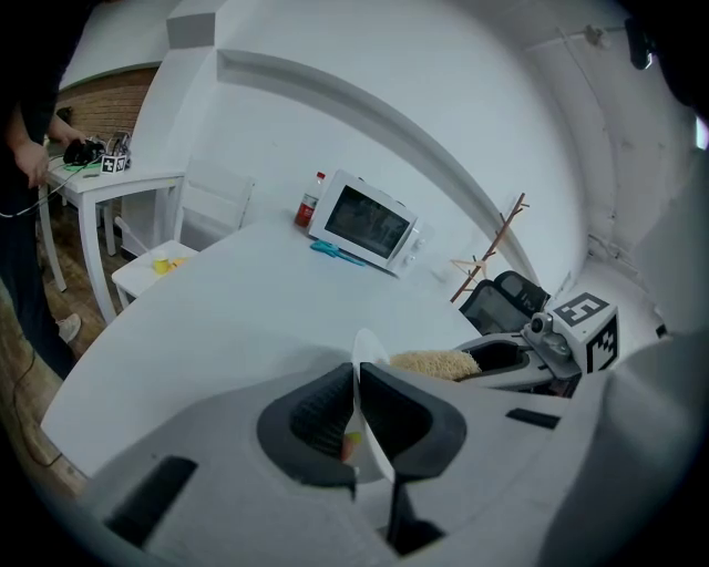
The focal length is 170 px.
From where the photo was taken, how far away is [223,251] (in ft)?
0.863

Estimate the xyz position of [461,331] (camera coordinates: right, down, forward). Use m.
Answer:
(0.391, 0.181, 0.542)

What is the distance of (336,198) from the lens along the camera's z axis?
505 mm

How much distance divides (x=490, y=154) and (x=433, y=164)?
40.2 cm

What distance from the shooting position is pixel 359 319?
31.1 cm

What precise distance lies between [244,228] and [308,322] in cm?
33.6

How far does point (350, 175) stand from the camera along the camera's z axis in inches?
18.65

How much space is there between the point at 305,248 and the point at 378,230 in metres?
0.265

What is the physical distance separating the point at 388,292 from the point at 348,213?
0.961 ft

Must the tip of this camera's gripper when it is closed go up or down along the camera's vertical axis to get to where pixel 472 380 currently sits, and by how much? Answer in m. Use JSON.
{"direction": "down", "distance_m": 0.037}

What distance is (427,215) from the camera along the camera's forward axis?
1.040 metres

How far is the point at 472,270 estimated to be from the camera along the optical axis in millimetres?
1161

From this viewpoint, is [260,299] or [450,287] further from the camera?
[450,287]

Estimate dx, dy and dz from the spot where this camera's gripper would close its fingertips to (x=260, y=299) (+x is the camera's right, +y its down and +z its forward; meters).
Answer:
(-0.146, -0.028, 0.116)

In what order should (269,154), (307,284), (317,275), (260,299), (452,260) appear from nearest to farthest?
1. (260,299)
2. (307,284)
3. (317,275)
4. (269,154)
5. (452,260)

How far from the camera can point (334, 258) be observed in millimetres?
522

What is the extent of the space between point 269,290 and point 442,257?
1.295 meters

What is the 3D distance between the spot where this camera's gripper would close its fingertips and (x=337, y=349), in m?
0.123

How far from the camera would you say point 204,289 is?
0.585ft

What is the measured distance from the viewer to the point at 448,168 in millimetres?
889

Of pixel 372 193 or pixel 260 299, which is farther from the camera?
pixel 372 193

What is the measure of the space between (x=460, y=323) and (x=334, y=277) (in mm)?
560

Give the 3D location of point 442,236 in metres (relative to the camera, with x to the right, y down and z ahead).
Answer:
(0.649, -0.343, 1.134)

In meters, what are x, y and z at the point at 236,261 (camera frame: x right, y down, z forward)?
(-0.212, -0.037, 0.262)

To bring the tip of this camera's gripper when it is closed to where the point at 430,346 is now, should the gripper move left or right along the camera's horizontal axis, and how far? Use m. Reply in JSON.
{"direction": "right", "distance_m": 0.165}

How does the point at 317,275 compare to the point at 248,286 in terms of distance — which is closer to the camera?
the point at 248,286

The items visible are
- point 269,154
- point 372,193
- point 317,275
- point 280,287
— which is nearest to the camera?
point 280,287
